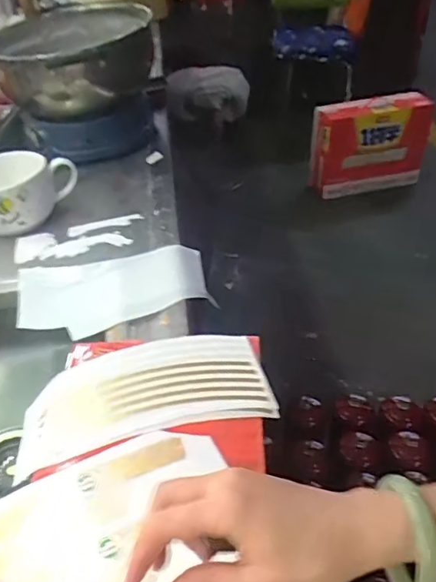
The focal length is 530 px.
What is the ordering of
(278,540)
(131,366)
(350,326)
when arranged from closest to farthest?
(278,540)
(131,366)
(350,326)

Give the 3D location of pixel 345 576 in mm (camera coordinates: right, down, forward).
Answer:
(75, 168, 310)

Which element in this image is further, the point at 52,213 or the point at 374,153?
the point at 374,153

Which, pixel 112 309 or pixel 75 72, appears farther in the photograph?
pixel 75 72

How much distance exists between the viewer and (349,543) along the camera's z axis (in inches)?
12.38

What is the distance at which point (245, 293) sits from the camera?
193.2cm

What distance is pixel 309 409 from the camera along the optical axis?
42.55 inches

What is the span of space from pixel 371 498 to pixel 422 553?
0.041m

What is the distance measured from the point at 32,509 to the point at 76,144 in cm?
74.0

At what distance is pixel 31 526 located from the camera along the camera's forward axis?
0.444 metres

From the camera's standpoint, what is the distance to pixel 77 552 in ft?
1.397

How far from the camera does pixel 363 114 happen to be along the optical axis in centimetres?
239.5

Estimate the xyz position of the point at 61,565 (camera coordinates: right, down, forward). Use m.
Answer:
(-0.127, 0.223, 0.418)

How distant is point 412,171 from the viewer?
2680 millimetres

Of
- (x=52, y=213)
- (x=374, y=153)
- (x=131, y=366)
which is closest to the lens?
(x=131, y=366)

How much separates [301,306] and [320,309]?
80mm

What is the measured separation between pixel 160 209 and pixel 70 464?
0.480 m

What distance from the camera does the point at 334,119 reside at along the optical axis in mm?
2284

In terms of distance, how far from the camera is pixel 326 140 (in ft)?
7.621

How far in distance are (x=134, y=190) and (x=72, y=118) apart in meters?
0.218

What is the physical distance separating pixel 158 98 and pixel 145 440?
0.865 metres

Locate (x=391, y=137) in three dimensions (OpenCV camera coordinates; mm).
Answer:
(811, -720, 2539)

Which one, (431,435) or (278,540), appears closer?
(278,540)
